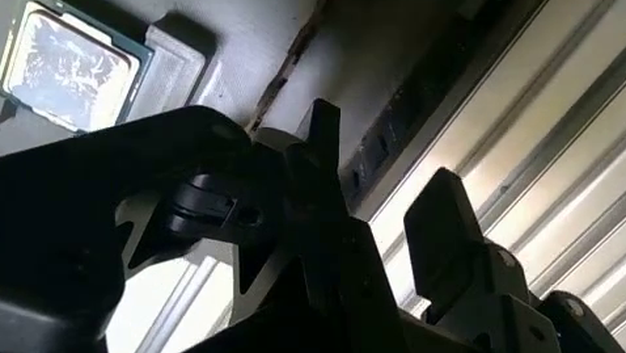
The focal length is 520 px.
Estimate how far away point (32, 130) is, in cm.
16.7
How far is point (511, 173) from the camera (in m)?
0.186
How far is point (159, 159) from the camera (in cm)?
9.1
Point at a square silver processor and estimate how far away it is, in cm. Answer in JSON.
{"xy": [66, 74], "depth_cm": 14.7}
